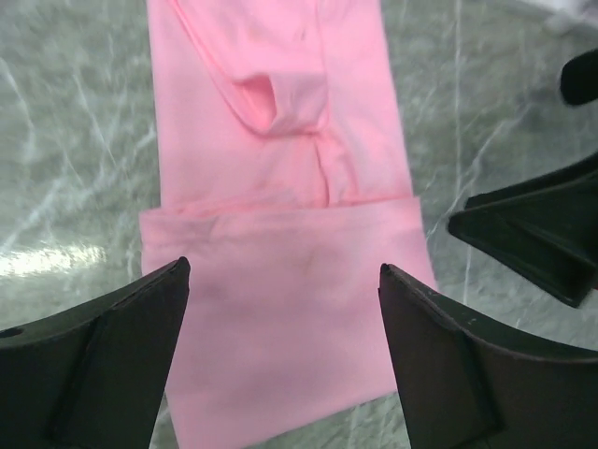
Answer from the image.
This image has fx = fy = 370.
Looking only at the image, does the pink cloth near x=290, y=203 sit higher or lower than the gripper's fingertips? higher
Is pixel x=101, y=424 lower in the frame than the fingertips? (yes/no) yes
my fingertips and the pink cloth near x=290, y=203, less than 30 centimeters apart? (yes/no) yes
